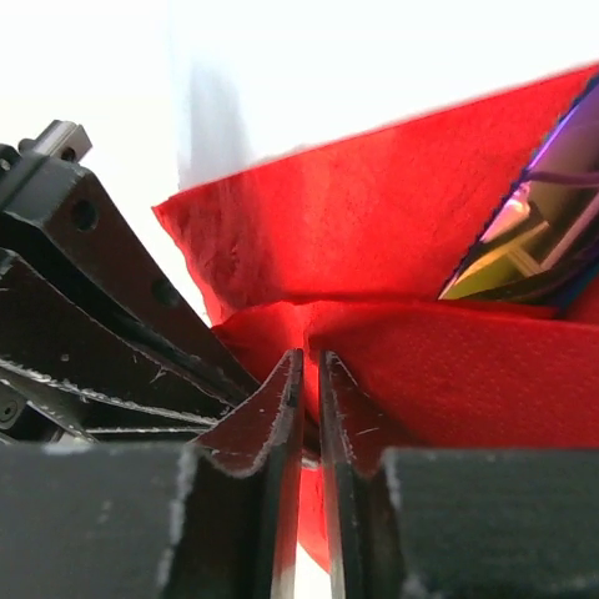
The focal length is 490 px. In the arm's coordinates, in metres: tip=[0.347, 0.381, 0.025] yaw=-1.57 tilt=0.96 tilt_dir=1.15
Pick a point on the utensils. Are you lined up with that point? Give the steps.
Utensils: pixel (577, 175)
Going straight down, the gripper lands at: (314, 356)
Error right in the image ≈ 0.064 m
Error up in the image ≈ 0.071 m
Image right, in the arm's axes = (cos(yaw), sin(yaw)) = (cos(-1.57), sin(-1.57)) = (0.001, -1.000)
Image up, in the arm's axes = (-sin(yaw), cos(yaw)) = (1.000, 0.001)
Move = error right × image right + error up × image up = 0.064 × (0.001, -1.000) + 0.071 × (1.000, 0.001) = (0.071, -0.064) m
Goal = tip + move = (0.347, 0.381) + (0.071, -0.064) = (0.418, 0.317) m
Length of the move = √(0.071² + (-0.064)²) = 0.096 m
Lined up (within 0.02 m)? 0.096 ≥ 0.02, so no
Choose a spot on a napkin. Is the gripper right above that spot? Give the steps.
Napkin: pixel (511, 373)
Going straight down, the gripper lands at: (314, 356)
Error right in the image ≈ 0.061 m
Error up in the image ≈ 0.032 m (measured in the arm's xy plane; from this camera angle, the point appears below the landing spot)
Image right, in the arm's axes = (cos(yaw), sin(yaw)) = (cos(-1.57), sin(-1.57)) = (0.001, -1.000)
Image up, in the arm's axes = (-sin(yaw), cos(yaw)) = (1.000, 0.001)
Move = error right × image right + error up × image up = 0.061 × (0.001, -1.000) + 0.032 × (1.000, 0.001) = (0.032, -0.061) m
Goal = tip + move = (0.347, 0.381) + (0.032, -0.061) = (0.379, 0.320) m
Length of the move = √(0.032² + (-0.061)²) = 0.069 m
Lined up (within 0.02 m)? 0.069 ≥ 0.02, so no
